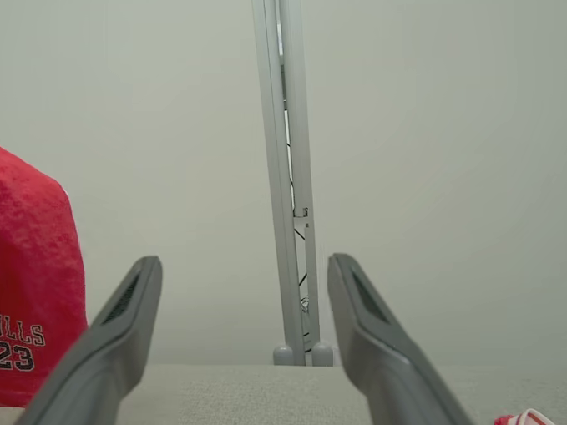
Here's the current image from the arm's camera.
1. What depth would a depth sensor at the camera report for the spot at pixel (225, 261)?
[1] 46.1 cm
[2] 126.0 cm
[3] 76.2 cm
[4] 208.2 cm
3
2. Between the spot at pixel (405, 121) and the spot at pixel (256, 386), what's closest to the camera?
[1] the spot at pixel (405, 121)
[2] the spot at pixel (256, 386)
2
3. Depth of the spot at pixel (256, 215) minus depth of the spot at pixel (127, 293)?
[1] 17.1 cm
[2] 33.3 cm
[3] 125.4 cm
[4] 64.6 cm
4
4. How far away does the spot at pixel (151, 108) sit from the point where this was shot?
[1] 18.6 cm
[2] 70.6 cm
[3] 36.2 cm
2
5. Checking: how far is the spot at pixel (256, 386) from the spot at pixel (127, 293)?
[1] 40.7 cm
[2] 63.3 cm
1
